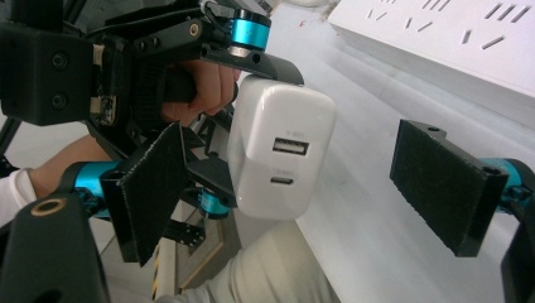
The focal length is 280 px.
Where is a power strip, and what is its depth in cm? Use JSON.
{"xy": [459, 42], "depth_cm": 13.3}
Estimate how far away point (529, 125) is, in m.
0.120
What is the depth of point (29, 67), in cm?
11.8
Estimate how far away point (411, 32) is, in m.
0.160
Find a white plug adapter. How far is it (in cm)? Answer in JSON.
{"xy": [284, 114], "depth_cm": 8.8}
